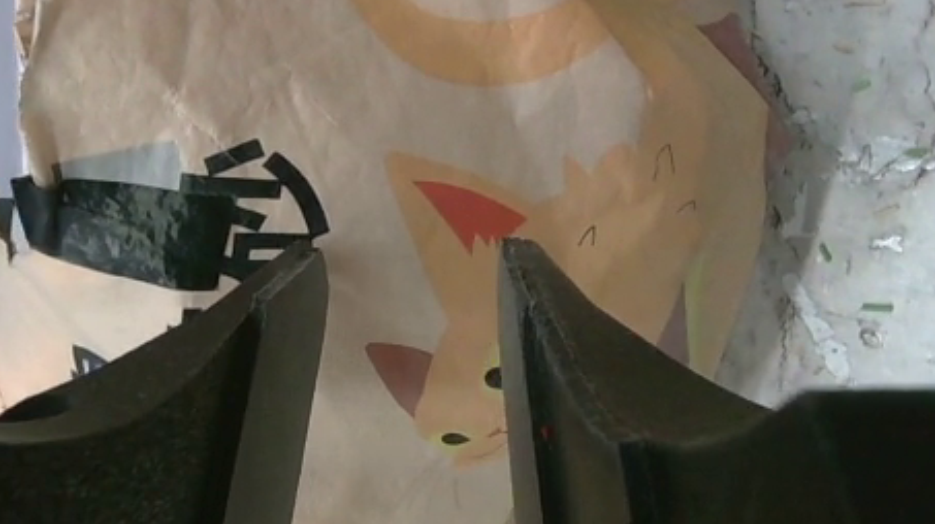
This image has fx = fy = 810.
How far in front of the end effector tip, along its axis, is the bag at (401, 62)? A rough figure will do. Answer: The remaining forward travel before the fingers are even with the bag at (401, 62) is 1 inch.
